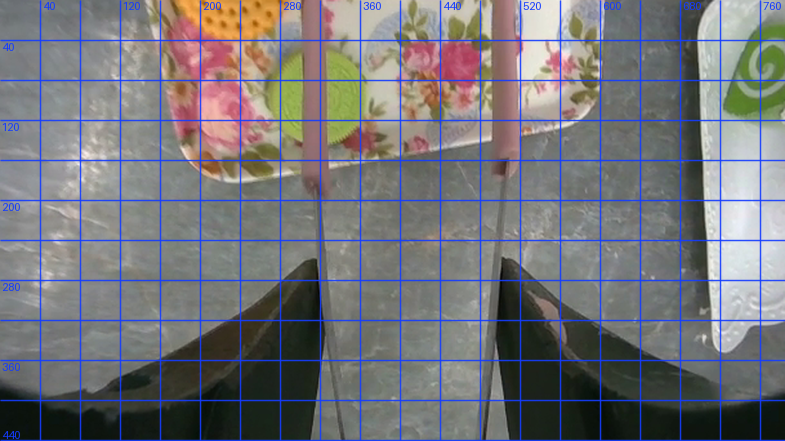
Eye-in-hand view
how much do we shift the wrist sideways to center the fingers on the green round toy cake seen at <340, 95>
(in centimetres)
3.2 cm left.
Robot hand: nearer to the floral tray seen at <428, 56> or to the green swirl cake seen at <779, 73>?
The closer one is the floral tray.
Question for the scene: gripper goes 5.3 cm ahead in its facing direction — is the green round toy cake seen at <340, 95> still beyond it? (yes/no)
Yes
